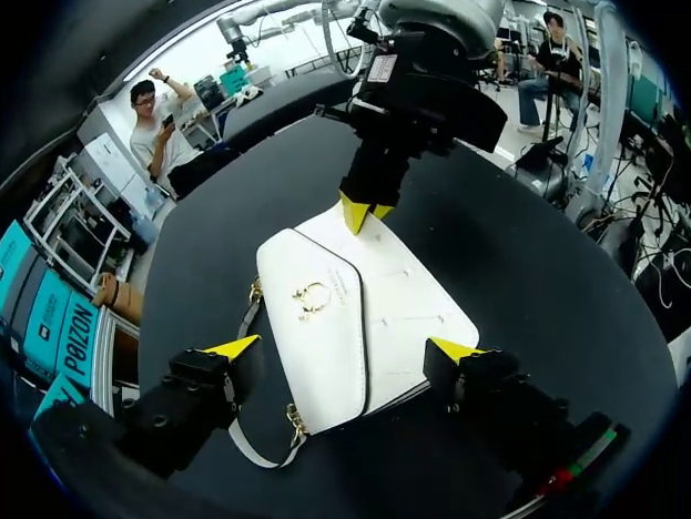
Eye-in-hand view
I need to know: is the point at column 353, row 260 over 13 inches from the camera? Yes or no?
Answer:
no
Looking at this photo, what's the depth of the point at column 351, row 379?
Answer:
5.5 inches
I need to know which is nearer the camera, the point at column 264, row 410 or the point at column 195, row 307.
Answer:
the point at column 264, row 410
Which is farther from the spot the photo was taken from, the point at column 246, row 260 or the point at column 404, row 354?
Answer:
the point at column 246, row 260
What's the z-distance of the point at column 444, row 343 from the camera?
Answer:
3.8 inches
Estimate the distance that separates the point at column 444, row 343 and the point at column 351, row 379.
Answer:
2.8 inches
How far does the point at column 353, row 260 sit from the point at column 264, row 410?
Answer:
6.9 inches
